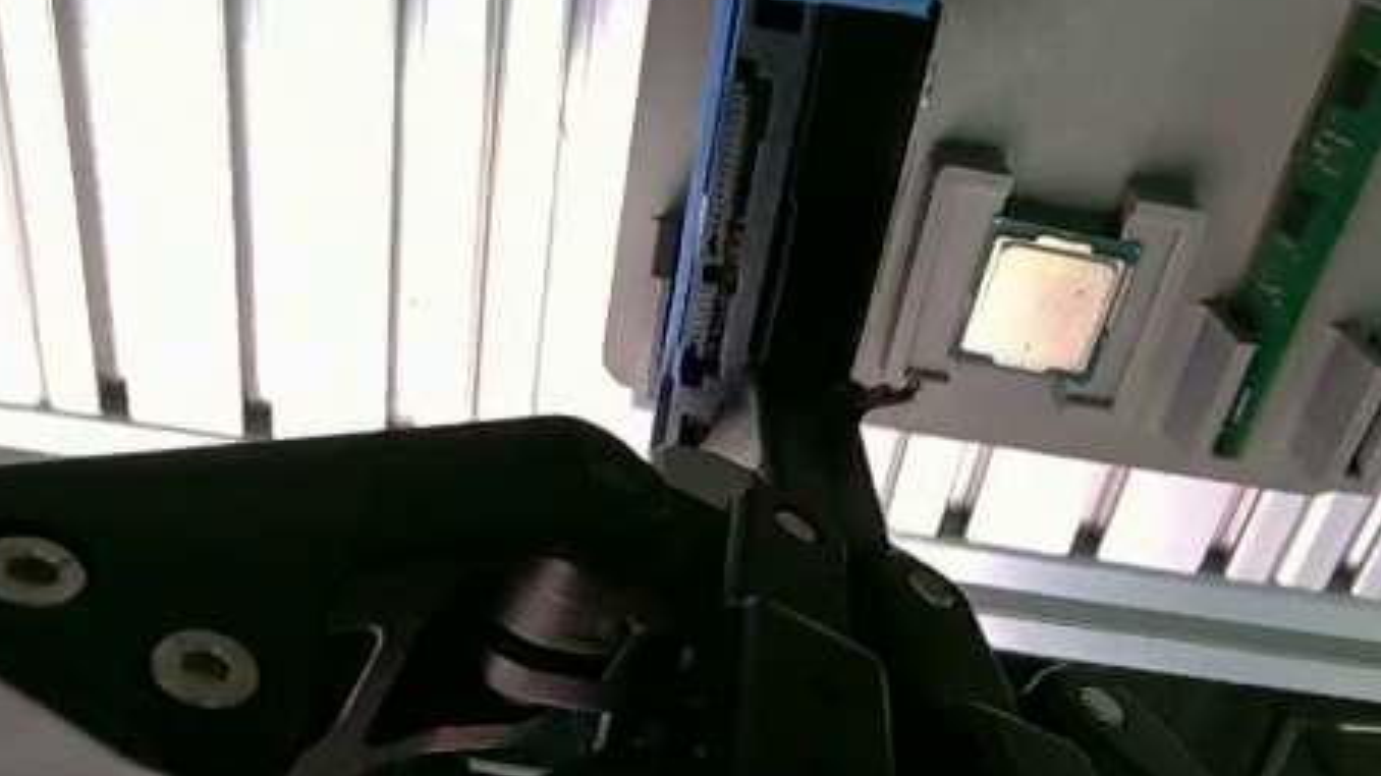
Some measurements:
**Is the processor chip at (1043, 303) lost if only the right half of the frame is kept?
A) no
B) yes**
A)

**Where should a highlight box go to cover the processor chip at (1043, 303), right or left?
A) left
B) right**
B)

